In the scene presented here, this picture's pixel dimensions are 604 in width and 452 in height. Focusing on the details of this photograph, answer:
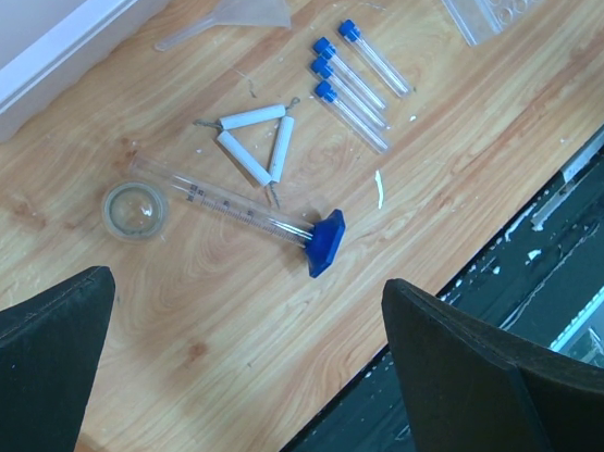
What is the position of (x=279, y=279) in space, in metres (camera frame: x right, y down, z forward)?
(-0.020, 0.045, 0.397)

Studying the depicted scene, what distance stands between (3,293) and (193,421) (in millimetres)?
179

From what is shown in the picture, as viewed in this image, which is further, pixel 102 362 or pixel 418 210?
pixel 418 210

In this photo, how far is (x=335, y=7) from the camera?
0.406 metres

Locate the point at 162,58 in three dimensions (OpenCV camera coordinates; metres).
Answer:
(-0.110, -0.133, 0.359)

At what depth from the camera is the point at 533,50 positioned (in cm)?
47.4

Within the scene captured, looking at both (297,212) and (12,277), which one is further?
(297,212)

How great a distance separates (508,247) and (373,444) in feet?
0.736

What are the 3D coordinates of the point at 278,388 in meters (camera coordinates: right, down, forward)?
(-0.021, 0.138, 0.400)

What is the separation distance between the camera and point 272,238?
394 millimetres

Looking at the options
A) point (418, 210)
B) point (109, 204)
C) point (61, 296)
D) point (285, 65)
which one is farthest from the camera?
point (418, 210)

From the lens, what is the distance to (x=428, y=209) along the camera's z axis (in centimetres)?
44.2

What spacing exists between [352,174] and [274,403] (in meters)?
0.208

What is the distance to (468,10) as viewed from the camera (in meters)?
0.438

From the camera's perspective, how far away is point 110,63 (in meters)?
0.346

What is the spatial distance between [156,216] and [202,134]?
106 mm

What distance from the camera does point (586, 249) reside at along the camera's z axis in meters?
0.498

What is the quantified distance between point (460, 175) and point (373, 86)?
0.384 feet

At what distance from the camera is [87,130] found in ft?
1.124

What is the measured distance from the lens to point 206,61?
371mm

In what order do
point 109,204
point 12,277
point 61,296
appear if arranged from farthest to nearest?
1. point 12,277
2. point 109,204
3. point 61,296

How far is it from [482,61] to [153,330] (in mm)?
382

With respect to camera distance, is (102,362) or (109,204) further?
(102,362)
